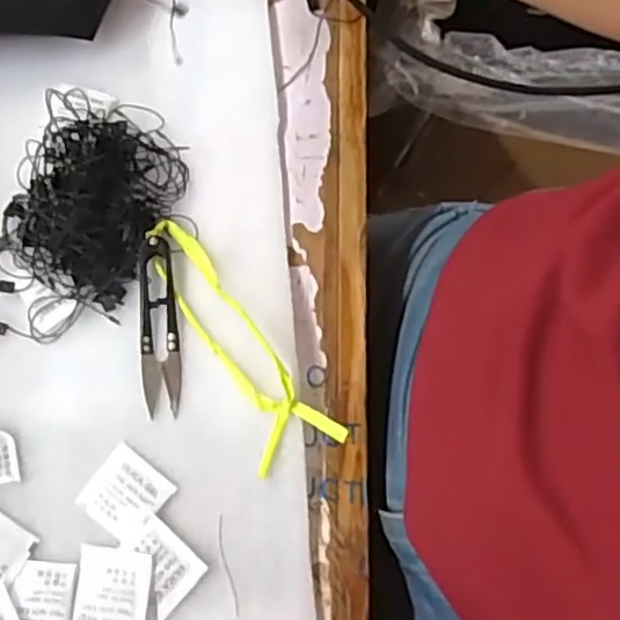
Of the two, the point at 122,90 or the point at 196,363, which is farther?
the point at 122,90

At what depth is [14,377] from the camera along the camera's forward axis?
0.398m

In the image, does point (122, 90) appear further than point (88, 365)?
Yes

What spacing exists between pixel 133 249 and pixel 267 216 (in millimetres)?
85

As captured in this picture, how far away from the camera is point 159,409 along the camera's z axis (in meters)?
0.392

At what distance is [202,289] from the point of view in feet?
1.365

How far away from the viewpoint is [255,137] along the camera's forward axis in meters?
0.447

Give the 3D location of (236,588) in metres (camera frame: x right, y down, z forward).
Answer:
(-0.042, 0.148, 0.384)

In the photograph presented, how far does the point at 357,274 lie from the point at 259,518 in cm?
15.3

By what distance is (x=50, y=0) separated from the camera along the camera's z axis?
1.364 ft

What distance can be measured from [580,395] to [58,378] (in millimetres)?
272

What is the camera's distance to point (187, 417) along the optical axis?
1.294 ft

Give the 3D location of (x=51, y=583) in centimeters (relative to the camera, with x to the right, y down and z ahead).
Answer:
(-14.0, 14.6, 37.0)

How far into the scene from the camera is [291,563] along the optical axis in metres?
0.393

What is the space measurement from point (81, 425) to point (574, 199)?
286mm

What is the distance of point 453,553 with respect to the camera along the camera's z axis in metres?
0.352

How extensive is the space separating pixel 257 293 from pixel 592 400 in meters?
0.191

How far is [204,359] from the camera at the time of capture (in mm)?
400

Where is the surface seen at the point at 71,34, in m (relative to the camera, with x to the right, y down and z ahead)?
(-0.155, -0.179, 0.435)

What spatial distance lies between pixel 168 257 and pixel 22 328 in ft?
0.317
